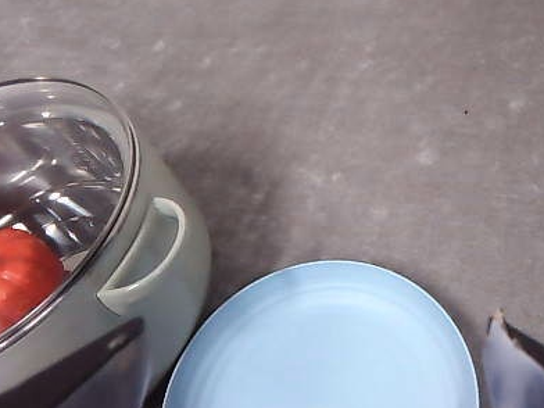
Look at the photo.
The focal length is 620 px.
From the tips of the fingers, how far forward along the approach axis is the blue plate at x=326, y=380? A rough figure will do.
Around 23 centimetres
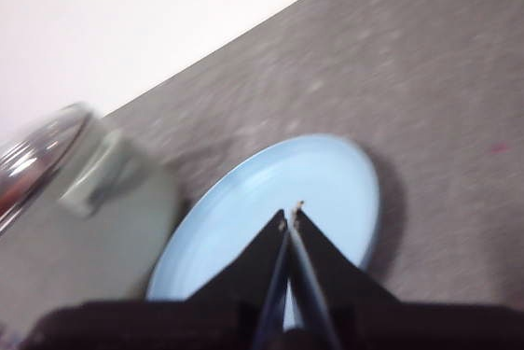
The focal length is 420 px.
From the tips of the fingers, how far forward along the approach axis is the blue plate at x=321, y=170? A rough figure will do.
Around 20 centimetres
